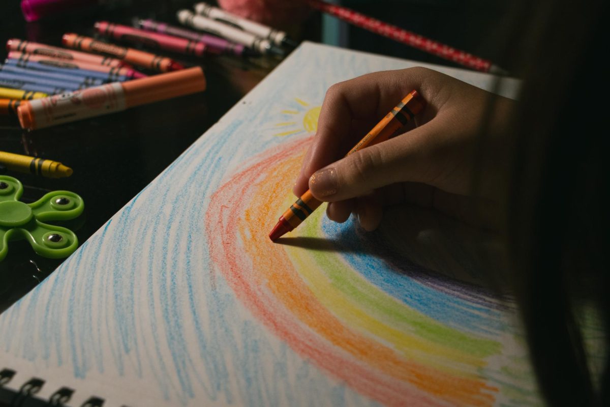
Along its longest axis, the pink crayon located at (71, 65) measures 0.09m.
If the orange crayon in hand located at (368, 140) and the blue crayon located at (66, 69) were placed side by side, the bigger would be the orange crayon in hand.
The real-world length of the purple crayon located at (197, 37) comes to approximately 0.08m.
